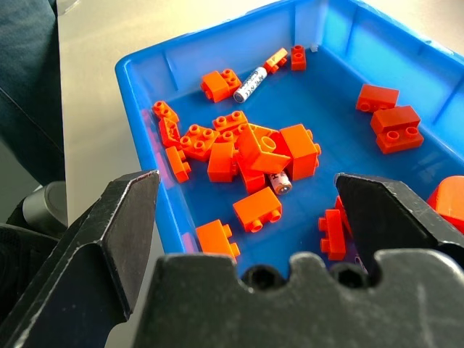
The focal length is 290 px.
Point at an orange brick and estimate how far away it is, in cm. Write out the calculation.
Pixel: (259, 208)
Edge pixels: (240, 220), (279, 200)
Apparent size = sqrt((279 - 240)^2 + (220 - 200)^2) = 44 px
True size: about 3.0 cm
Depth = focal length * true size / apparent size = 290 * 3.0 / 44 = 19.8 cm
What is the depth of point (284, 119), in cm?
26.2
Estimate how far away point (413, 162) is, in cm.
21.1
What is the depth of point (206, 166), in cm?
24.4
